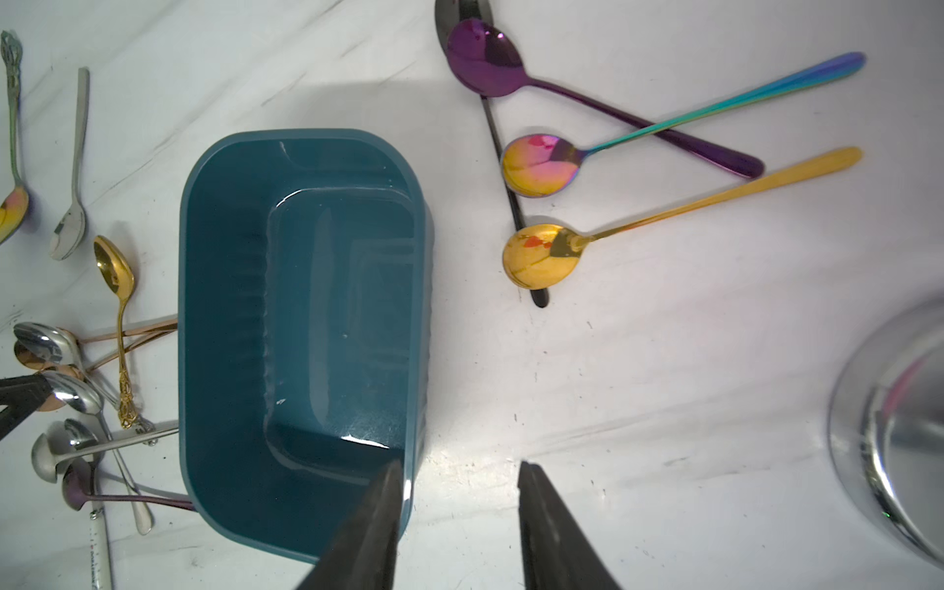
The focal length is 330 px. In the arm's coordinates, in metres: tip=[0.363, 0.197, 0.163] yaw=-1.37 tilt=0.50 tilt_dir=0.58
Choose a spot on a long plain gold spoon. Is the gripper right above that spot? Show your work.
Long plain gold spoon: pixel (542, 255)
Where the gripper would land: (500, 370)
Offset right in the image ≈ 0.027 m
Offset up in the image ≈ 0.074 m
Image right, in the arm's axes = (cos(yaw), sin(yaw)) = (cos(-1.37), sin(-1.37)) = (0.199, -0.980)
Image up, in the arm's axes = (-sin(yaw), cos(yaw)) = (0.980, 0.199)
Move = offset right × image right + offset up × image up = 0.027 × (0.199, -0.980) + 0.074 × (0.980, 0.199) = (0.078, -0.012) m
Goal = tip + move = (0.363, 0.197) + (0.078, -0.012) = (0.441, 0.185) m
Length of the move = √(0.078² + (-0.012)²) = 0.079 m
Lined up (within 0.02 m)? 0.079 ≥ 0.02, so no
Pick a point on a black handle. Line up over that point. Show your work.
Black handle: pixel (493, 122)
Where the gripper would land: (500, 370)
Offset right in the image ≈ -0.006 m
Offset up in the image ≈ 0.163 m
Image right, in the arm's axes = (cos(yaw), sin(yaw)) = (cos(-1.37), sin(-1.37)) = (0.199, -0.980)
Image up, in the arm's axes = (-sin(yaw), cos(yaw)) = (0.980, 0.199)
Move = offset right × image right + offset up × image up = -0.006 × (0.199, -0.980) + 0.163 × (0.980, 0.199) = (0.159, 0.038) m
Goal = tip + move = (0.363, 0.197) + (0.159, 0.038) = (0.522, 0.235) m
Length of the move = √(0.159² + 0.038²) = 0.163 m
Lined up already (within 0.02 m)? 0.163 ≥ 0.02, so no
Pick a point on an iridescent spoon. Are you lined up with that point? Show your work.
Iridescent spoon: pixel (542, 162)
Where the gripper would land: (500, 370)
Offset right in the image ≈ 0.027 m
Offset up in the image ≈ 0.129 m
Image right, in the arm's axes = (cos(yaw), sin(yaw)) = (cos(-1.37), sin(-1.37)) = (0.199, -0.980)
Image up, in the arm's axes = (-sin(yaw), cos(yaw)) = (0.980, 0.199)
Move = offset right × image right + offset up × image up = 0.027 × (0.199, -0.980) + 0.129 × (0.980, 0.199) = (0.132, -0.001) m
Goal = tip + move = (0.363, 0.197) + (0.132, -0.001) = (0.495, 0.196) m
Length of the move = √(0.132² + (-0.001)²) = 0.132 m
Lined up (within 0.02 m)? 0.132 ≥ 0.02, so no
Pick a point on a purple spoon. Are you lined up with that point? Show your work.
Purple spoon: pixel (483, 59)
Where the gripper would land: (500, 370)
Offset right in the image ≈ -0.010 m
Offset up in the image ≈ 0.192 m
Image right, in the arm's axes = (cos(yaw), sin(yaw)) = (cos(-1.37), sin(-1.37)) = (0.199, -0.980)
Image up, in the arm's axes = (-sin(yaw), cos(yaw)) = (0.980, 0.199)
Move = offset right × image right + offset up × image up = -0.010 × (0.199, -0.980) + 0.192 × (0.980, 0.199) = (0.186, 0.048) m
Goal = tip + move = (0.363, 0.197) + (0.186, 0.048) = (0.549, 0.245) m
Length of the move = √(0.186² + 0.048²) = 0.192 m
Lined up (within 0.02 m)? 0.192 ≥ 0.02, so no
